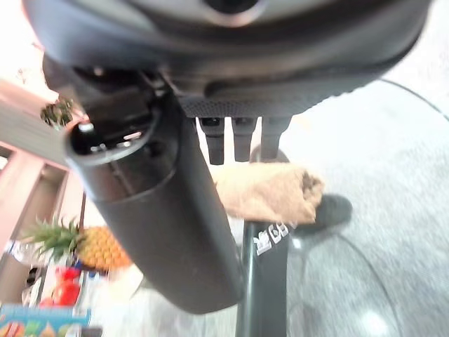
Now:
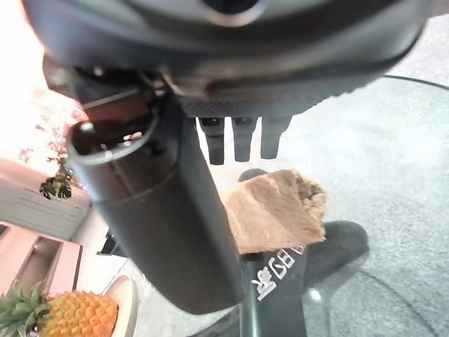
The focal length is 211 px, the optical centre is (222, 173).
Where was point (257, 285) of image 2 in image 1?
[256, 243]
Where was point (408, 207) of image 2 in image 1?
[394, 190]
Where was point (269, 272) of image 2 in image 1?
[268, 235]
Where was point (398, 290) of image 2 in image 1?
[365, 253]
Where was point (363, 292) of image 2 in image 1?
[336, 251]
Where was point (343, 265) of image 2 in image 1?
[325, 228]
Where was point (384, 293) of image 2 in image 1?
[353, 254]
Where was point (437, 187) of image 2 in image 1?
[424, 177]
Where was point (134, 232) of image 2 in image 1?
on the gripper
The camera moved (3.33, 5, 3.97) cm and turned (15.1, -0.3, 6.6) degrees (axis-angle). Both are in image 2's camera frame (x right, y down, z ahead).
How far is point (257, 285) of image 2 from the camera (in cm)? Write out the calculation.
Same point in image 1: (256, 243)
Lens distortion: small
With the camera's turn undone = (256, 243) rotated by (-15.1, 0.3, -6.6) degrees = (274, 307)
Parallax in y = 307 - 285 = 22 px
Pixels from centre = 307 - 173 = 134 px
Depth = (focal length * move down - pixels from centre * move ahead) / parallax = (211 * 5 - 134 * 3.97) / 22 = (1055 - 531.98) / 22 = 523.02 / 22 = 23.8 cm
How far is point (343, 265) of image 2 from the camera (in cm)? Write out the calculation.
Same point in image 1: (325, 228)
Lens distortion: small
With the camera's turn undone = (325, 228) rotated by (-15.1, 0.3, -6.6) degrees = (347, 279)
Parallax in y = 279 - 265 = 14 px
Pixels from centre = 279 - 173 = 106 px
Depth = (focal length * move down - pixels from centre * move ahead) / parallax = (211 * 5 - 106 * 3.97) / 14 = (1055 - 420.82) / 14 = 634.18 / 14 = 45.3 cm
